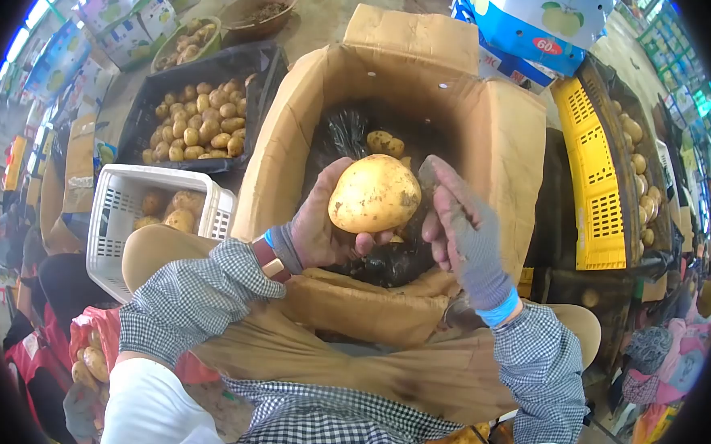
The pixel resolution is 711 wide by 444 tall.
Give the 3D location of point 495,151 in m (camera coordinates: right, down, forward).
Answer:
(0.236, -0.117, 0.360)

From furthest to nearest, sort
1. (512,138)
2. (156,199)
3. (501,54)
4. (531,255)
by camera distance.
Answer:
(156,199) → (531,255) → (501,54) → (512,138)

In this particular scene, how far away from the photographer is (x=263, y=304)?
37.7 cm

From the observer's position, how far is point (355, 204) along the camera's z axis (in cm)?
24.3

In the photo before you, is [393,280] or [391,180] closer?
[391,180]

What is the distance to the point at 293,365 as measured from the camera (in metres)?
0.337

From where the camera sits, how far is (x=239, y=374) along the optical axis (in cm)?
32.0

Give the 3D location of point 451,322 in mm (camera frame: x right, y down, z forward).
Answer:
(247, 260, 567)

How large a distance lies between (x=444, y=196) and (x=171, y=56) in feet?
3.823

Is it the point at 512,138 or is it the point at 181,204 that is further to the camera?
the point at 181,204

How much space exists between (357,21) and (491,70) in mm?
382

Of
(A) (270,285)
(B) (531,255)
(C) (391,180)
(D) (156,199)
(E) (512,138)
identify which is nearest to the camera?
(C) (391,180)

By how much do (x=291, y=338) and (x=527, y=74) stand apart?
819 mm

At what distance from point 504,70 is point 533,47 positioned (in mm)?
127

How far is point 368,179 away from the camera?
0.239 meters

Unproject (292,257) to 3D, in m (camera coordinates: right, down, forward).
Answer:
(-0.071, 0.040, 0.271)

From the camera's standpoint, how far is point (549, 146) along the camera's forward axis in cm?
53.0

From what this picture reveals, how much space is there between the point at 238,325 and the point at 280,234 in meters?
0.170

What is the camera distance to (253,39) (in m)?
0.811

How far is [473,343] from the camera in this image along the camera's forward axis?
1.014 ft

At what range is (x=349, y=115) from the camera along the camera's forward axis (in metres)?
0.540

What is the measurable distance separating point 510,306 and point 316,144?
509mm
